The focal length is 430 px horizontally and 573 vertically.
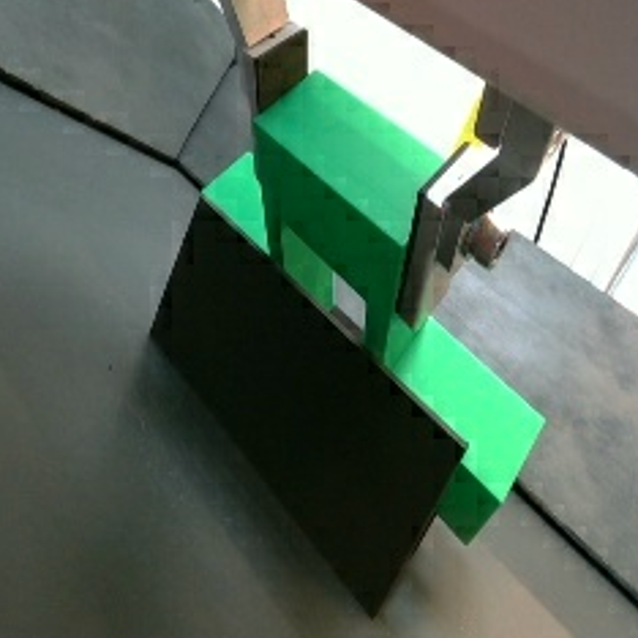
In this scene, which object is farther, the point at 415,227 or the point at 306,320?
the point at 306,320

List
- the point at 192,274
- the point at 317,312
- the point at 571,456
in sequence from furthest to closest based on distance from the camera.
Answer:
the point at 571,456 → the point at 192,274 → the point at 317,312

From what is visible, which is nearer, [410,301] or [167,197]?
[410,301]

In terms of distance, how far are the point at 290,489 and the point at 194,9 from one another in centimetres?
54.1

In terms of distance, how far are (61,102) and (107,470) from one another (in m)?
0.353

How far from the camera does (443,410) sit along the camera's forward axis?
0.517 ft

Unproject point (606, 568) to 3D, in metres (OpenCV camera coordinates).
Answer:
(0.199, 0.130, 0.296)

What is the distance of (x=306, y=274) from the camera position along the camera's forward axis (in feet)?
0.619

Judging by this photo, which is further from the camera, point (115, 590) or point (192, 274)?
point (192, 274)

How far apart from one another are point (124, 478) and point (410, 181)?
0.332 feet

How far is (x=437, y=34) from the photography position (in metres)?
0.071

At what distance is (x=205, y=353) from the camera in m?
0.162

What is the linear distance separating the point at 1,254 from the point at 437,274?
0.155 m

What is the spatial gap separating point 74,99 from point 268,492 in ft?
1.199

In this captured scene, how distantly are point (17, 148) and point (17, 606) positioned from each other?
235mm

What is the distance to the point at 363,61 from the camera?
2.023 ft

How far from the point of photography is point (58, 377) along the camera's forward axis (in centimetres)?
12.5

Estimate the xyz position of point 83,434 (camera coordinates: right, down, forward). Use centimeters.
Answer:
(-6.4, 2.3, 11.4)

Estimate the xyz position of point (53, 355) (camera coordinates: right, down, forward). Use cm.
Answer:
(-8.2, 0.9, 13.1)

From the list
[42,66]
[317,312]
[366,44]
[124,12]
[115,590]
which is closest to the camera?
[115,590]

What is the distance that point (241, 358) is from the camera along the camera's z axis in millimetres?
155

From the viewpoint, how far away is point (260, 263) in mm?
152

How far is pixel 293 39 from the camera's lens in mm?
138
